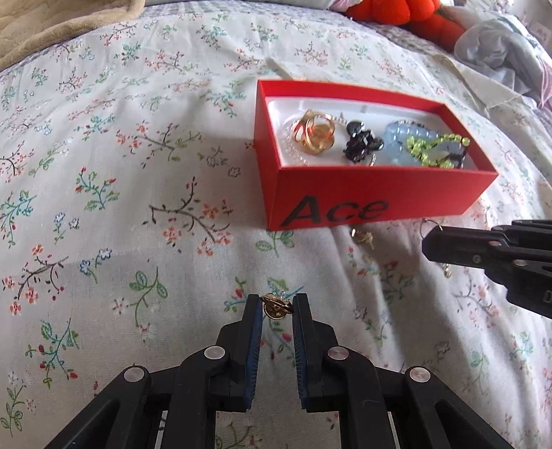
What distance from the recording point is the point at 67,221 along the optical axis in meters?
0.143

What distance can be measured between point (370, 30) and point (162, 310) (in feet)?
2.176

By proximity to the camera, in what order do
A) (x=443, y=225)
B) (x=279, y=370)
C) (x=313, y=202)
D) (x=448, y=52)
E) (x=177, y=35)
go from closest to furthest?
1. (x=279, y=370)
2. (x=313, y=202)
3. (x=443, y=225)
4. (x=177, y=35)
5. (x=448, y=52)

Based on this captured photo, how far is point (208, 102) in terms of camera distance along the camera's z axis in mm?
226

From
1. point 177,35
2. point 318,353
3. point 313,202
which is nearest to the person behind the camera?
point 318,353

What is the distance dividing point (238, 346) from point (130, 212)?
0.121m

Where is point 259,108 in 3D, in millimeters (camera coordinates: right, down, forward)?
(-11, -79, 166)

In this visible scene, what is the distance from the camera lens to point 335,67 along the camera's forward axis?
0.364m

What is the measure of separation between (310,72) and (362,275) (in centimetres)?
28.9

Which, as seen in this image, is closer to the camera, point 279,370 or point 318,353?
point 318,353

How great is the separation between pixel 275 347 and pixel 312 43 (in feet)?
1.440

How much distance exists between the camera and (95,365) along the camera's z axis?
0.100 m

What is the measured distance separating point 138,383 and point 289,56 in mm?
432

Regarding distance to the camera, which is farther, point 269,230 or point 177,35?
point 177,35

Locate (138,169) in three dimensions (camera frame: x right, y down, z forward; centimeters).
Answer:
(-10.4, -4.2, 17.7)

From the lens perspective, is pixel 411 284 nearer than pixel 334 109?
Yes

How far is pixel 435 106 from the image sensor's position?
198 millimetres

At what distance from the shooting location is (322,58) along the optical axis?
0.364 metres

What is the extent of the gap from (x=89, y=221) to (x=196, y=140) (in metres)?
0.104

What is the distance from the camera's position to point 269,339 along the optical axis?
0.130m

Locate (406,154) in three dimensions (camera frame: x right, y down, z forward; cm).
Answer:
(9.1, -4.9, 16.3)

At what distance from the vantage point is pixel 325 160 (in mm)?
160

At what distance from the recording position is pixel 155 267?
5.44 inches
